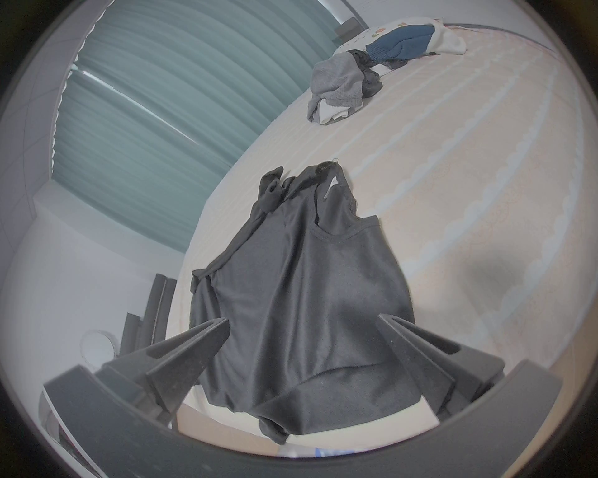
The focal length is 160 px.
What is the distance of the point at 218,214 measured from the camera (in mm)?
690

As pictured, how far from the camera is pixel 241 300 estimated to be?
0.267 meters

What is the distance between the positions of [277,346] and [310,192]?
8.91 inches

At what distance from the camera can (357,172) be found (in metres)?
0.218

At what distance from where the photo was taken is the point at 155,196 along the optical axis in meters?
1.464

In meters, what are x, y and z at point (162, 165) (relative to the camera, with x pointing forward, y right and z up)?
(1.256, -1.409, 0.760)

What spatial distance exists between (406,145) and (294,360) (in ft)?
0.978

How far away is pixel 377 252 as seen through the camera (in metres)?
0.147

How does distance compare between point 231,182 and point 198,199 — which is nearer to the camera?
point 231,182

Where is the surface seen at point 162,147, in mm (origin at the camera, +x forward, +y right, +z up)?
(1137, -1329, 894)

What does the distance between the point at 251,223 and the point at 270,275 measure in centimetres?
15.3

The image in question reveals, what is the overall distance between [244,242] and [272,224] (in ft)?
0.324

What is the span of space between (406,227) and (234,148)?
1.657m

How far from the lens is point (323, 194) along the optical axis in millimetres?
236

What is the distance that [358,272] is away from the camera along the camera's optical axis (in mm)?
153

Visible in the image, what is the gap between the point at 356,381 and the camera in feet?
0.334

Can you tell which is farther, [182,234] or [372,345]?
[182,234]

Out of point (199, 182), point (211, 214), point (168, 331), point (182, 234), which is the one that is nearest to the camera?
point (168, 331)

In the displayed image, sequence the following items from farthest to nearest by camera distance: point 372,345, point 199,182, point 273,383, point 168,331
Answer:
point 199,182, point 168,331, point 273,383, point 372,345

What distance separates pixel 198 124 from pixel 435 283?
5.844 feet

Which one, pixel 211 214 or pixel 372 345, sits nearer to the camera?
pixel 372 345

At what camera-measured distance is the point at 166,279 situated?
6.101ft

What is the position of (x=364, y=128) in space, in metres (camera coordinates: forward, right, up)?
(0.250, 0.122, 0.206)
